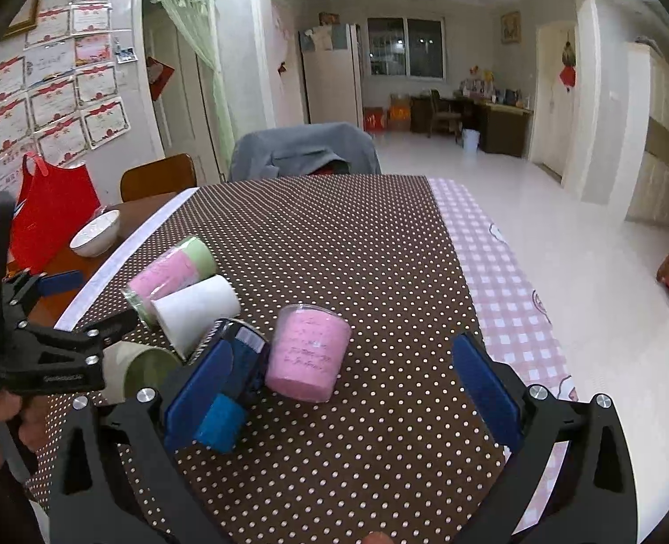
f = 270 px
Tell me the distance between the camera and pixel (531, 332).
Answer:
about 24.2 cm
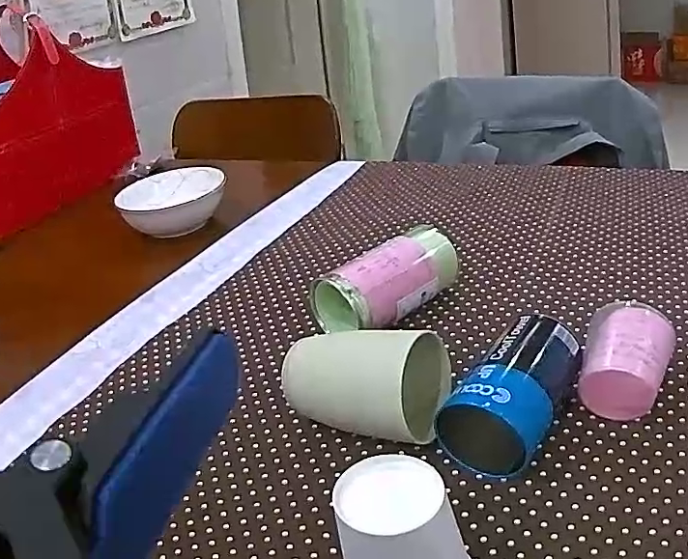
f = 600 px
Tell me the distance between the camera and pixel (294, 246).
Answer:
about 72.3 cm
